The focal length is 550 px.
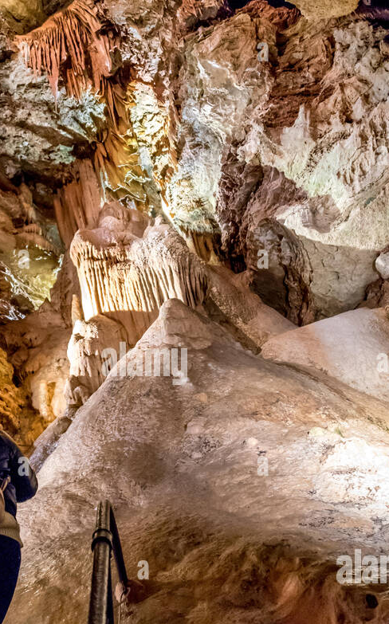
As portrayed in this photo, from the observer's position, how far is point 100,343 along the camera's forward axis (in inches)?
380

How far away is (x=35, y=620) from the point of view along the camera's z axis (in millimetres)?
3810

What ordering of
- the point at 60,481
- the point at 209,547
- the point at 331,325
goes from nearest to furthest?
the point at 209,547, the point at 60,481, the point at 331,325

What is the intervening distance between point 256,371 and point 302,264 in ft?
12.7

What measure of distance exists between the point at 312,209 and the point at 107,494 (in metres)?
6.18

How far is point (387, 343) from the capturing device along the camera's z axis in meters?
8.84

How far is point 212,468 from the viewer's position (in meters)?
5.67

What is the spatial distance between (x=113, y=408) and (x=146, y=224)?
5564 millimetres

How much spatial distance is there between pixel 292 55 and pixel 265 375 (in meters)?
4.96

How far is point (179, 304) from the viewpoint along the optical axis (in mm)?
8657

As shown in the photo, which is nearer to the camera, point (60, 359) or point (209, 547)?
point (209, 547)

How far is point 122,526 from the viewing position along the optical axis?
4.90 metres

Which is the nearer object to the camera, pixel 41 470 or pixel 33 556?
pixel 33 556

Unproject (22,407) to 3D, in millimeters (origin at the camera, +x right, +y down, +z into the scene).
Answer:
(-4322, 2408, 13434)

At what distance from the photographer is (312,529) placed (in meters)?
4.05

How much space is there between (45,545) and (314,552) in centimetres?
267

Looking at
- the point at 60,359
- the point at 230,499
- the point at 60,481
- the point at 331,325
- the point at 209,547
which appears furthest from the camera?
the point at 60,359

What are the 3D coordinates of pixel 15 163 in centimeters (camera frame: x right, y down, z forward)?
(-431, -348, 1367)

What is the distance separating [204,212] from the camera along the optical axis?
1203 cm

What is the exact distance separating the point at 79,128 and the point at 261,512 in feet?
34.7

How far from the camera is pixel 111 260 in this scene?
10311 mm

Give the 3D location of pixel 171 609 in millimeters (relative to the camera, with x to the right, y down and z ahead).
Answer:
(-142, 1970, 3421)
